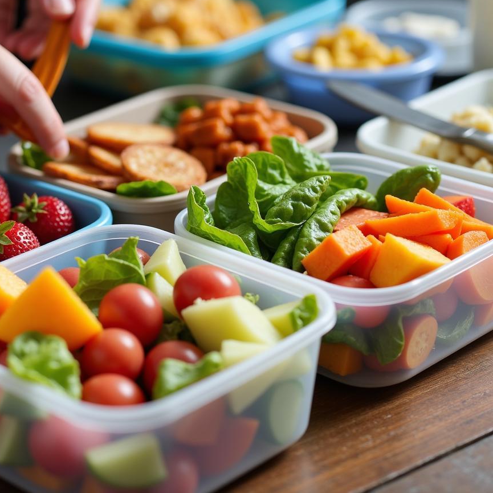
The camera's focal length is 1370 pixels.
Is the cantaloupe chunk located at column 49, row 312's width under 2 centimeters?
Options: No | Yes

No

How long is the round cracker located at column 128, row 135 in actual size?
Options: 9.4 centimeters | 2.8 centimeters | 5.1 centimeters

5.1 centimeters

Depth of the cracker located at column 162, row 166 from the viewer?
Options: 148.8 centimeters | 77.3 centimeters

77.3 centimeters

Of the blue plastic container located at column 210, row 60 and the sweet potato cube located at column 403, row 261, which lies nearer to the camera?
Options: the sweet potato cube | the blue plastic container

the sweet potato cube

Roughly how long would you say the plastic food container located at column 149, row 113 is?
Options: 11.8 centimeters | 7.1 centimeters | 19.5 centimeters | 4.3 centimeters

19.5 centimeters

